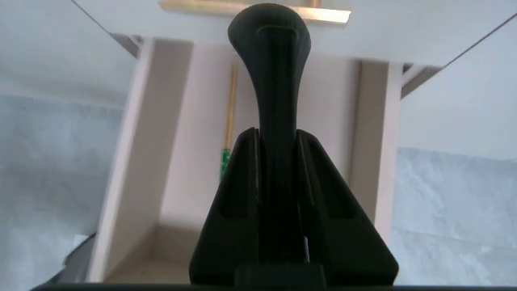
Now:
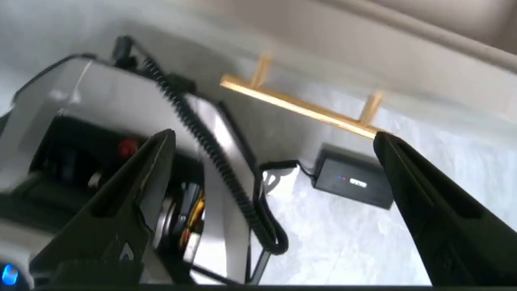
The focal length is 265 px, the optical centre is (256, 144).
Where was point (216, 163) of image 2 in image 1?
out of view
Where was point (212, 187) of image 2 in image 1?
out of view
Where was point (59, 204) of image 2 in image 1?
out of view
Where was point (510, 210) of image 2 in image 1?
out of view
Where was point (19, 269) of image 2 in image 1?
out of view
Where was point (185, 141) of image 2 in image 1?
out of view
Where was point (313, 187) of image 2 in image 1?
out of view
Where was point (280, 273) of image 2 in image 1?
out of view
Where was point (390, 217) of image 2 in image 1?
out of view
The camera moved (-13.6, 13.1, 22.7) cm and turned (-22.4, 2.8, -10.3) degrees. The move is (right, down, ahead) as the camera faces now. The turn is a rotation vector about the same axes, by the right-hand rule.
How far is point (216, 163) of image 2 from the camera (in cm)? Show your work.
Same point in image 1: out of view, so can't triangulate
Depth by eye ~ 42.5 cm
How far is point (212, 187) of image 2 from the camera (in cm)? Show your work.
Same point in image 1: out of view, so can't triangulate
Depth by eye ~ 44.9 cm
